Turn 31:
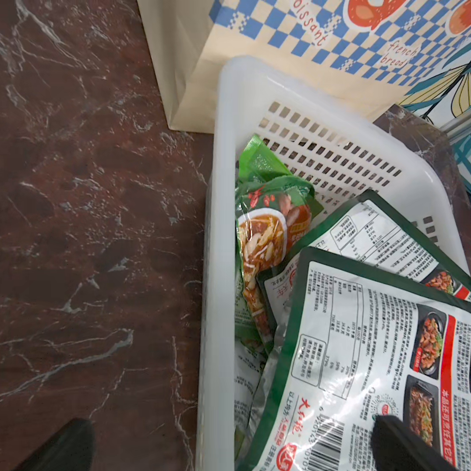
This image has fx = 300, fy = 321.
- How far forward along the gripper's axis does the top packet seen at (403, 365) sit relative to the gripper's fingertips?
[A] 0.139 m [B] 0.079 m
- B
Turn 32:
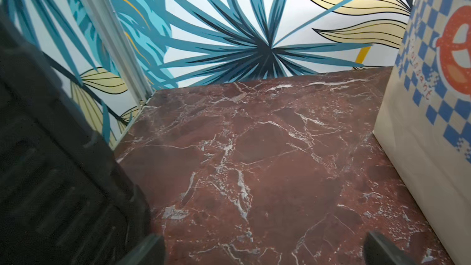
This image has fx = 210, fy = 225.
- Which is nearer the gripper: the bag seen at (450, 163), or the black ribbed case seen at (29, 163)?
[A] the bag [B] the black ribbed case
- B
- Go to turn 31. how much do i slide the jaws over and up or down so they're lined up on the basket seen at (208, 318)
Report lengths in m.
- left: 0.011 m, up: 0.000 m
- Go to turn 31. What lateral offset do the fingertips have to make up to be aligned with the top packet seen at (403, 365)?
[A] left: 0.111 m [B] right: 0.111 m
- B
